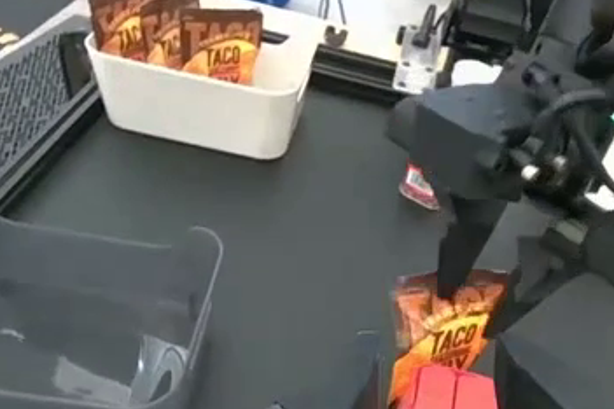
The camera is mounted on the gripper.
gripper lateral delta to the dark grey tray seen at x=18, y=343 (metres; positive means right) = -0.263
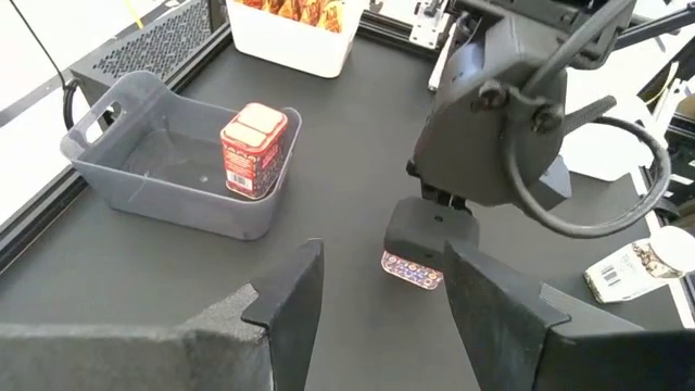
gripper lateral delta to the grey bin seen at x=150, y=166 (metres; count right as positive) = -0.243
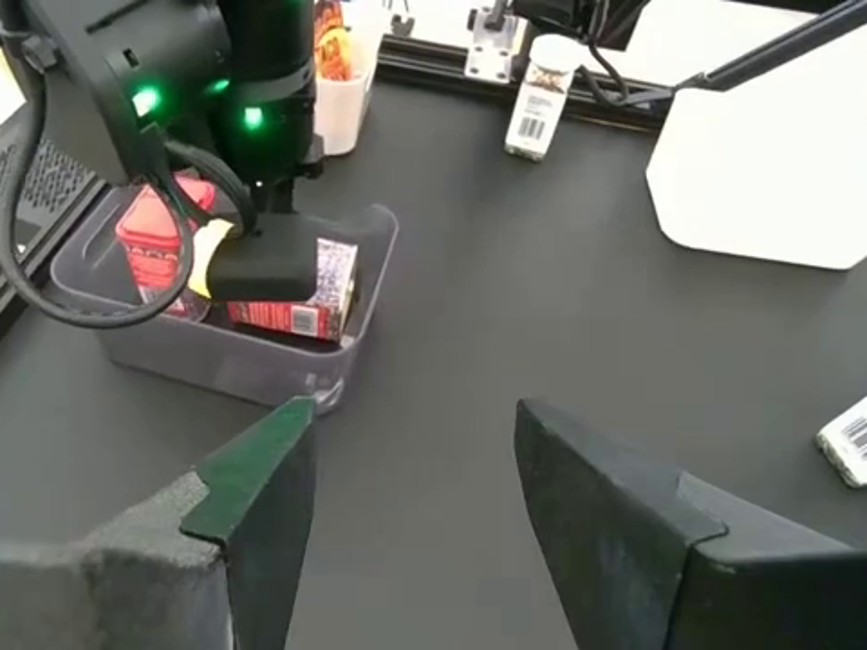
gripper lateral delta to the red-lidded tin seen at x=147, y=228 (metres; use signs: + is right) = -0.147
